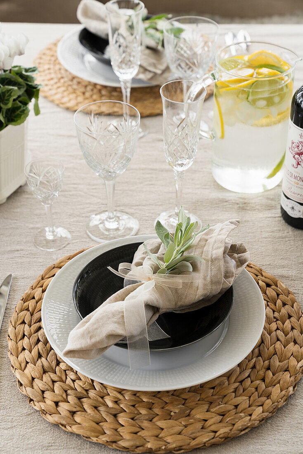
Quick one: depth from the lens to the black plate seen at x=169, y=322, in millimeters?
Its depth is about 901 millimeters.
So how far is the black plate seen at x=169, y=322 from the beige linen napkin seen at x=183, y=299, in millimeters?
roughly 40 millimeters
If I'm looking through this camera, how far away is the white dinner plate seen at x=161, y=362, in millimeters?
Approximately 858 millimeters.
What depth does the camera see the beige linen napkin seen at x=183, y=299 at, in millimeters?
879 millimeters, roughly.
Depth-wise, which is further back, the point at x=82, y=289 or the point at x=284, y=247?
That would be the point at x=284, y=247.
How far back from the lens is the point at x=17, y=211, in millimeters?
The point at x=17, y=211 sits about 1193 millimeters away.
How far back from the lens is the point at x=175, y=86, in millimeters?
1093 millimeters or so.
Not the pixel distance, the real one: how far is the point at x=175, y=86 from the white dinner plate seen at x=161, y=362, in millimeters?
roughly 433 millimeters
